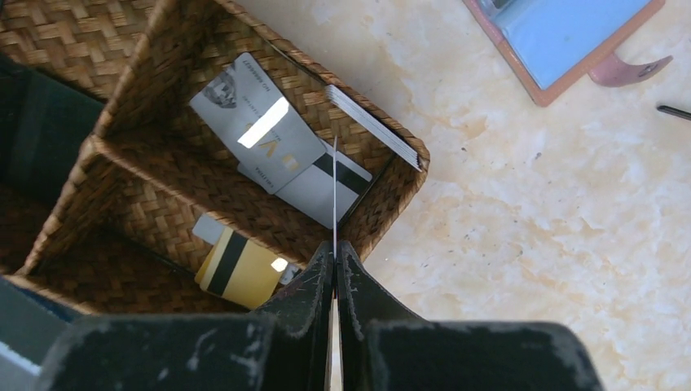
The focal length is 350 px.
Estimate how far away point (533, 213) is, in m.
0.287
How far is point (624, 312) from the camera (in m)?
0.326
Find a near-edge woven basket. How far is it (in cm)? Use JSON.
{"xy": [154, 175], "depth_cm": 18.4}
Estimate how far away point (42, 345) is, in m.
0.289
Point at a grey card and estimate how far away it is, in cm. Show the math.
Pixel: (240, 105)
Edge pixels: (217, 77), (300, 172)
Size in the image = sqrt((300 - 217)^2 + (172 - 77)^2) = 126 px
Actual size ≈ 8.5 cm
Depth = focal length * actual size / size in the image = 350 * 8.5 / 126 = 23.6 cm
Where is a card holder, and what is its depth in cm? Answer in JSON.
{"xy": [610, 72], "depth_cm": 25.3}
